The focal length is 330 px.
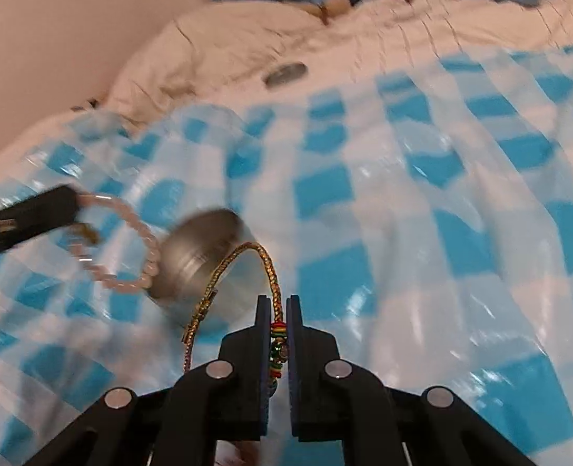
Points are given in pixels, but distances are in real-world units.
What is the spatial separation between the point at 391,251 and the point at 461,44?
551 millimetres

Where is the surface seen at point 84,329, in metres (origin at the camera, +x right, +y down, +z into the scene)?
(-0.221, 0.107, 0.295)

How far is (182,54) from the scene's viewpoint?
758mm

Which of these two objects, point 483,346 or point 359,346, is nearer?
point 483,346

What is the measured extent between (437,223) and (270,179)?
0.639 ft

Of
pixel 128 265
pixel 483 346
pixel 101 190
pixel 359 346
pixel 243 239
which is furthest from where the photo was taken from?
pixel 101 190

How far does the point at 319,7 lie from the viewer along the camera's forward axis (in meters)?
0.82

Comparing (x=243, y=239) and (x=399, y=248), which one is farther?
(x=243, y=239)

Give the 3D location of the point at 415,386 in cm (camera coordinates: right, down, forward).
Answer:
(7.1, 8.4, 15.3)

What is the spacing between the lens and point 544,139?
23.0 cm

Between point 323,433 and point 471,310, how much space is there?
13.5 cm

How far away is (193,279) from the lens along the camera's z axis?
0.29 meters

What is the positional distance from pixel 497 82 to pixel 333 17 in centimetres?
64.6

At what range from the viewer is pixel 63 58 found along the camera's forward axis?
71.3 cm

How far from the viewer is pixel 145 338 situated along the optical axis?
254mm

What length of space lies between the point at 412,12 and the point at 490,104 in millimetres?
532

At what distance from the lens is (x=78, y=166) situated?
458 millimetres

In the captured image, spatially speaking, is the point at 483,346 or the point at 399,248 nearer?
the point at 483,346

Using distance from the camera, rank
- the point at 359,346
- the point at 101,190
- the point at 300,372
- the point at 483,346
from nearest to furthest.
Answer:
the point at 300,372 → the point at 483,346 → the point at 359,346 → the point at 101,190

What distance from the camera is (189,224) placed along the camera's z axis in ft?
0.94

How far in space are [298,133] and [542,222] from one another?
0.31 m

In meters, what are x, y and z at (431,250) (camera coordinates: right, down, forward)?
(0.090, 0.011, 0.188)

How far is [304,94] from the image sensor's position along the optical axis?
21.37 inches
